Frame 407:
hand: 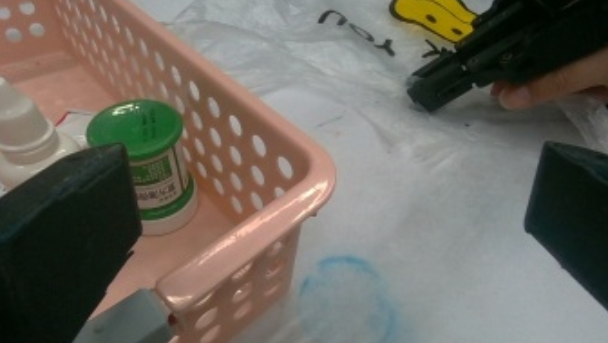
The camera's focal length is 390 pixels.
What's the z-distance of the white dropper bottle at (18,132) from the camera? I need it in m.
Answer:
0.145
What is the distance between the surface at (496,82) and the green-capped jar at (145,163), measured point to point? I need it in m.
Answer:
0.224
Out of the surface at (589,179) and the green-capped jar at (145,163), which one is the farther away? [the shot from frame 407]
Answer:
green-capped jar at (145,163)
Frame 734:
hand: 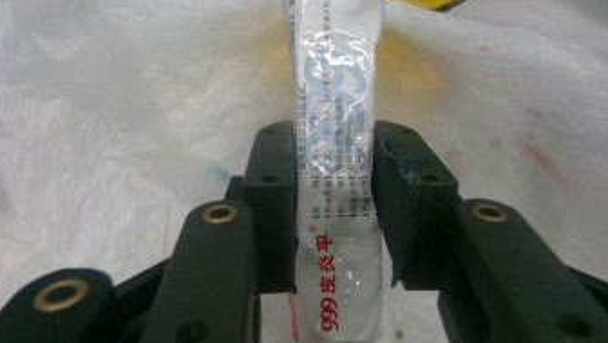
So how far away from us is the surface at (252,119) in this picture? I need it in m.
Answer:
0.181
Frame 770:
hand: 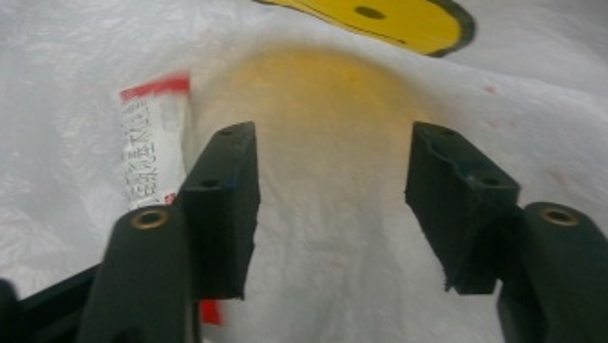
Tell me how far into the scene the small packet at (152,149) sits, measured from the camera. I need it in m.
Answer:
0.149
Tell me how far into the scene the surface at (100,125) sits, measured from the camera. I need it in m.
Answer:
0.156
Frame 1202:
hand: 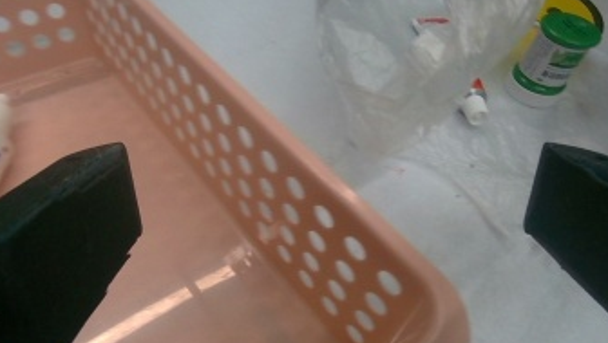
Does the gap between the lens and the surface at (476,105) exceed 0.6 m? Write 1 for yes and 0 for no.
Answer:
0
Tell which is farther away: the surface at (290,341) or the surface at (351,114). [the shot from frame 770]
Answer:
surface at (351,114)
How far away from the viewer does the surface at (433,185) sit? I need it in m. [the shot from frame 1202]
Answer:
0.233
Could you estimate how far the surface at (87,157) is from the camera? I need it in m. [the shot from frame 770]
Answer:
0.145
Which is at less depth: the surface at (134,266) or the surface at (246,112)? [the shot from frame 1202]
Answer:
surface at (246,112)
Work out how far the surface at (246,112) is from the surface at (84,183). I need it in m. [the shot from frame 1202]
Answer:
0.079
